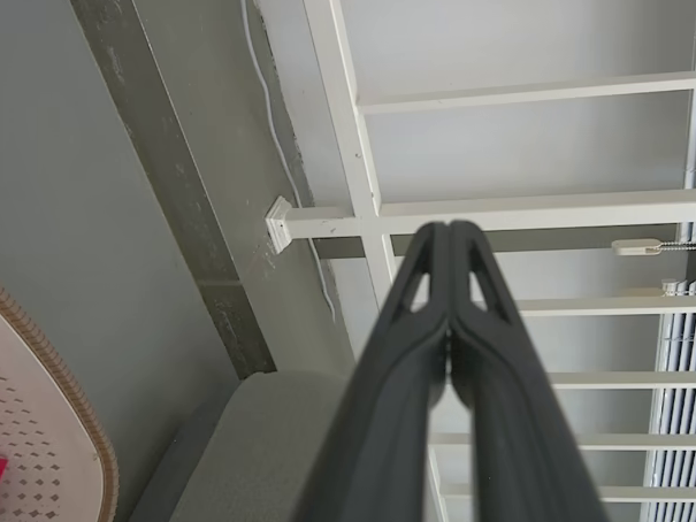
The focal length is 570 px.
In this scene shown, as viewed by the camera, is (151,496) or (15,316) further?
(151,496)

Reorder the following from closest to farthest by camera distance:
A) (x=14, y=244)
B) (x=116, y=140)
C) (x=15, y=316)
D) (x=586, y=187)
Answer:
(x=15, y=316) → (x=14, y=244) → (x=116, y=140) → (x=586, y=187)

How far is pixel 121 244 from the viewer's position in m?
0.727

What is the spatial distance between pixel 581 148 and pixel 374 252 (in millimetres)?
440

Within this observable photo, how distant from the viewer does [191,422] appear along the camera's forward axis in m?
0.762

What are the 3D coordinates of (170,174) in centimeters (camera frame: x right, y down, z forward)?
(-22.8, -11.5, 76.2)

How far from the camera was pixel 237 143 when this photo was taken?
847 millimetres

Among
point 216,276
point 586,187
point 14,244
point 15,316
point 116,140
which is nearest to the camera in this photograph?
point 15,316

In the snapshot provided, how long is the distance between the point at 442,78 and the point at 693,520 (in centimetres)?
112.1

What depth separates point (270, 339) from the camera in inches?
37.19

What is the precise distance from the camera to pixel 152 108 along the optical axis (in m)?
0.707

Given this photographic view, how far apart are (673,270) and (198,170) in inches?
31.61

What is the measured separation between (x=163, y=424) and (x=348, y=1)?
708 millimetres

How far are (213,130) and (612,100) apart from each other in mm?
671

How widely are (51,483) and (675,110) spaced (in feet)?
3.324

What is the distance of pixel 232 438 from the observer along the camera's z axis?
2.298 feet

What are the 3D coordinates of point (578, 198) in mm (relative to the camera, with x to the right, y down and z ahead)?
(347, -94, 815)

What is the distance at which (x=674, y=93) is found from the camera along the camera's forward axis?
0.893 m

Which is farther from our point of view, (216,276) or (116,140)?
(216,276)

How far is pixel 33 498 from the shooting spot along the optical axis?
51.3 centimetres

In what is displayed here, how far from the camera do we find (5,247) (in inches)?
22.83

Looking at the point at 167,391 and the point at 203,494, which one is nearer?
the point at 203,494

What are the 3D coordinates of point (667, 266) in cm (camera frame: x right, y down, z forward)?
(56.6, 1.2, 94.1)
